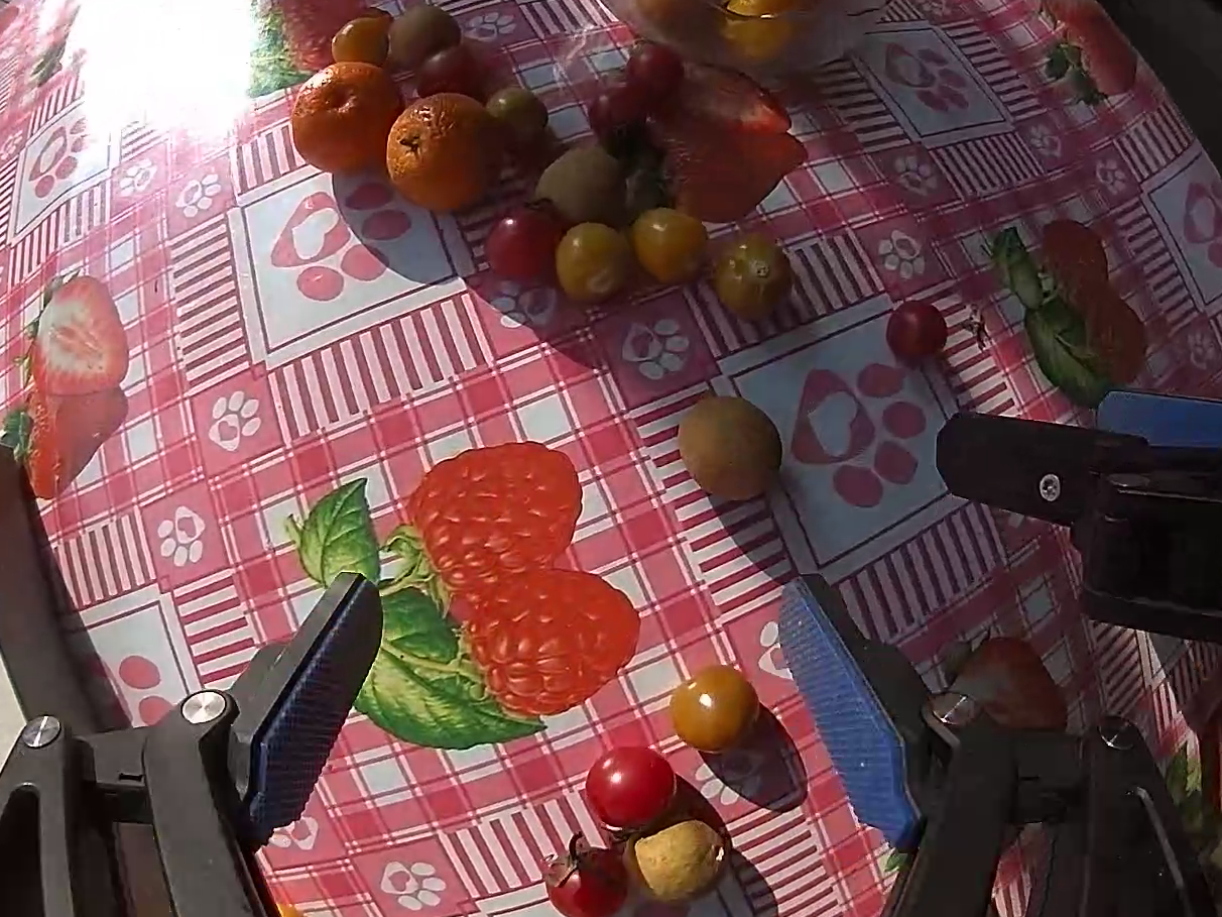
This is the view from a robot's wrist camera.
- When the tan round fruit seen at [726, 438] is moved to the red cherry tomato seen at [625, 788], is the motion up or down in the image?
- down
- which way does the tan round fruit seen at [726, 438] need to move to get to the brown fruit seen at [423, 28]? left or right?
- left
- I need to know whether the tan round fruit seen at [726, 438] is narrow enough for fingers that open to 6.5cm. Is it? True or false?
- true
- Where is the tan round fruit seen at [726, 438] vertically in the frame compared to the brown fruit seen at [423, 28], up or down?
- down
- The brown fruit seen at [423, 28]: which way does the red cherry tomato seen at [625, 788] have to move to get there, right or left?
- left
